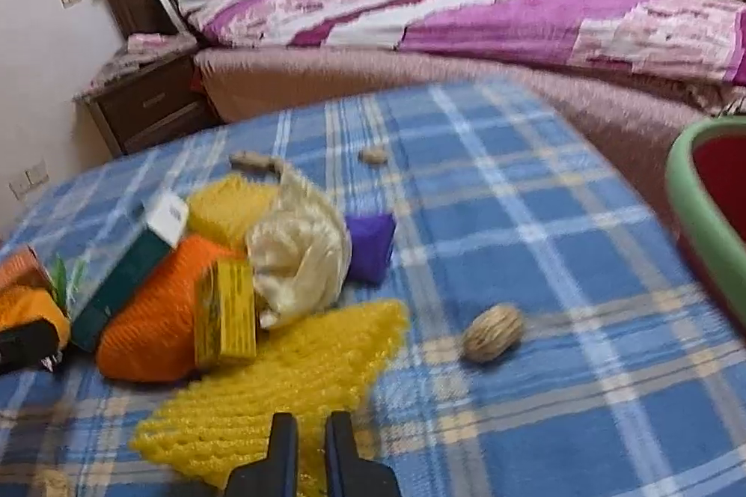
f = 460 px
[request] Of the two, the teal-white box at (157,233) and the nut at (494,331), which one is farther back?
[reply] teal-white box
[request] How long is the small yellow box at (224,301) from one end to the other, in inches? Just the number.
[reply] 1.7
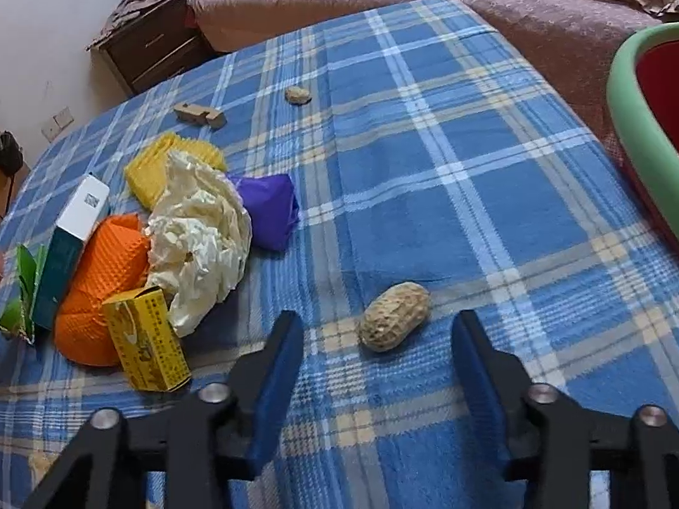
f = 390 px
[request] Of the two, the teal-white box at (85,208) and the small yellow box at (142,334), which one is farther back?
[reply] teal-white box
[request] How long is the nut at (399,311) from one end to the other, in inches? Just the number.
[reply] 1.2
